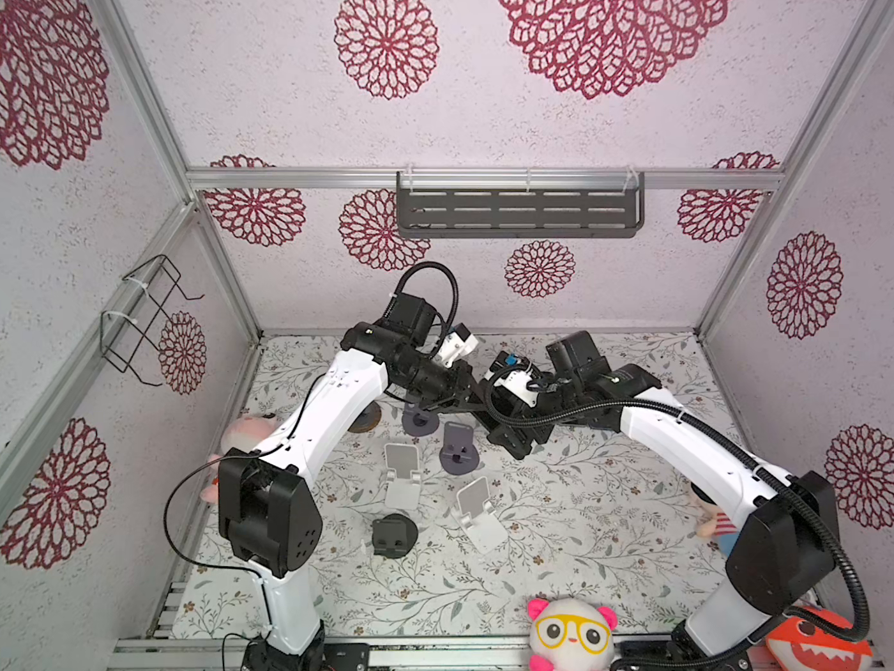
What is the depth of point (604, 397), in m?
0.602
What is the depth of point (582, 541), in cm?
89.1
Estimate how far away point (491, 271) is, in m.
1.147
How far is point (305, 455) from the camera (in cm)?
49.3
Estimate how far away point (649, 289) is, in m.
1.197
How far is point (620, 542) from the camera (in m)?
0.891
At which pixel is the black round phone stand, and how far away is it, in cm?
(396, 537), 84.8 cm
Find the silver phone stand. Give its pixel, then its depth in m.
(402, 462), 0.914 m
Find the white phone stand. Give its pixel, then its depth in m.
(480, 518), 0.901 m
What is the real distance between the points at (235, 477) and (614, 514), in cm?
71.4
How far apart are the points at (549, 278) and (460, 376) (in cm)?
57.4
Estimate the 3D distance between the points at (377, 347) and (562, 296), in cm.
73.5
